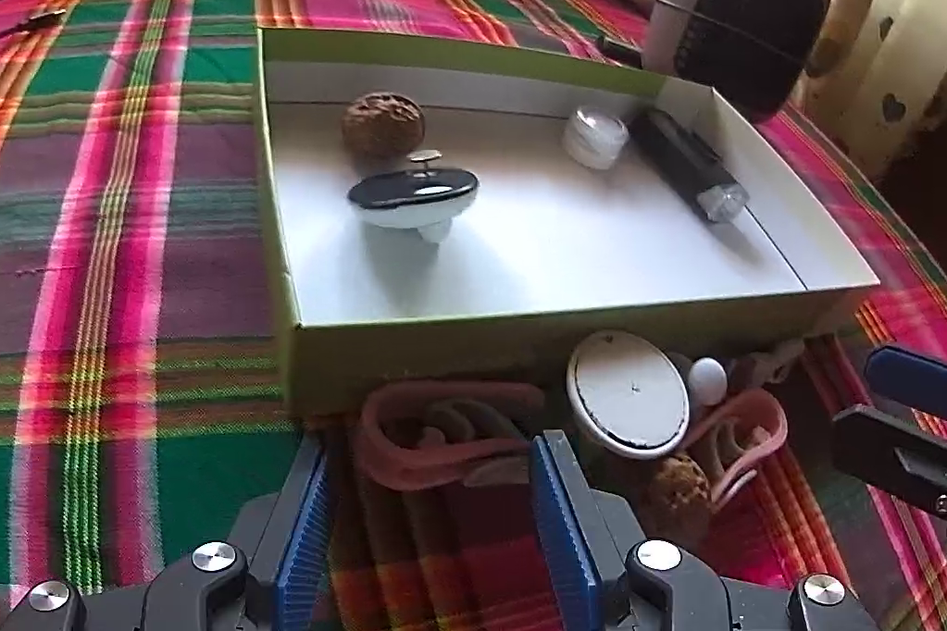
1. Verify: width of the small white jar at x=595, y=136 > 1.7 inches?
no
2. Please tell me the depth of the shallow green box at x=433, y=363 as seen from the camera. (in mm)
128 millimetres
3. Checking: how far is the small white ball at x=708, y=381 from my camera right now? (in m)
0.137 metres
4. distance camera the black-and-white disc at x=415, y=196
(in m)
0.164 metres
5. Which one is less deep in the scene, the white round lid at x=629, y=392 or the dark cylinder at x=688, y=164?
the white round lid
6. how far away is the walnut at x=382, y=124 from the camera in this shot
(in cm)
19.1 centimetres
